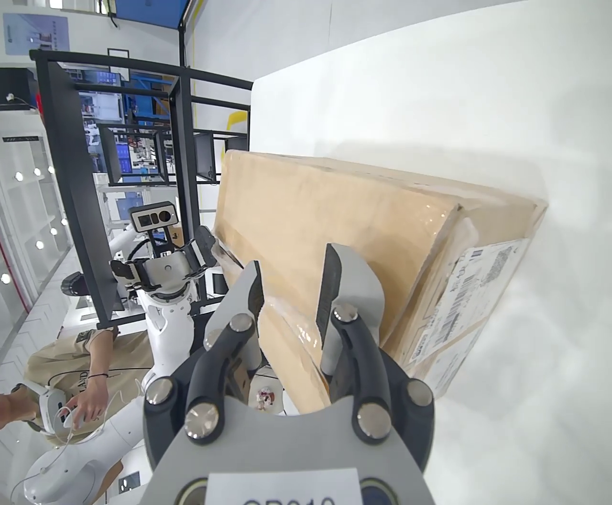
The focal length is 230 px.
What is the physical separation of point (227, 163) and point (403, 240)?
270mm

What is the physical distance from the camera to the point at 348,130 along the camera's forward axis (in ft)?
1.048

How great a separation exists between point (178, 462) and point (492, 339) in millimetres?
277

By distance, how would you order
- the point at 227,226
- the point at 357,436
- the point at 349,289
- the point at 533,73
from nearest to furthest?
1. the point at 357,436
2. the point at 349,289
3. the point at 533,73
4. the point at 227,226

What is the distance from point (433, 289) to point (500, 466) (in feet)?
0.909

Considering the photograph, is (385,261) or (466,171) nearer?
(385,261)

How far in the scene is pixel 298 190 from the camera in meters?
0.175

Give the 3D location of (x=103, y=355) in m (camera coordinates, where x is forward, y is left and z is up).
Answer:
(0.807, 0.690, -0.370)

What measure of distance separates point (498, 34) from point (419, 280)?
0.242m

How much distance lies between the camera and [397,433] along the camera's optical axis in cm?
6.0

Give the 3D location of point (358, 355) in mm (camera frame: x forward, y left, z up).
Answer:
(71, -19, -32)

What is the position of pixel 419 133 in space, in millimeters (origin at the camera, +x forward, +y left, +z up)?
(241, -132, 127)

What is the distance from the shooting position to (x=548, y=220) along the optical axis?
6.71 inches

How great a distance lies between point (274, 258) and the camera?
20.8cm

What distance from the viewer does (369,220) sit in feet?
0.398

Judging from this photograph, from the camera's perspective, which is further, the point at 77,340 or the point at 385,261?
the point at 77,340

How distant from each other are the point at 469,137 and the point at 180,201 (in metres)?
0.979

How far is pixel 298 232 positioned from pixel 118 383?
1050 mm

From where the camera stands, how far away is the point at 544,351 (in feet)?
0.593

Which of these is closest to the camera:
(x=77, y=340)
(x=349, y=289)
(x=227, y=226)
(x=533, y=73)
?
(x=349, y=289)

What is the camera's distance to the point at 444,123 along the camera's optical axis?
0.721ft

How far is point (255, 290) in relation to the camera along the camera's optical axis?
0.106 m

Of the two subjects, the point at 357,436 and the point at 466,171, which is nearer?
the point at 357,436
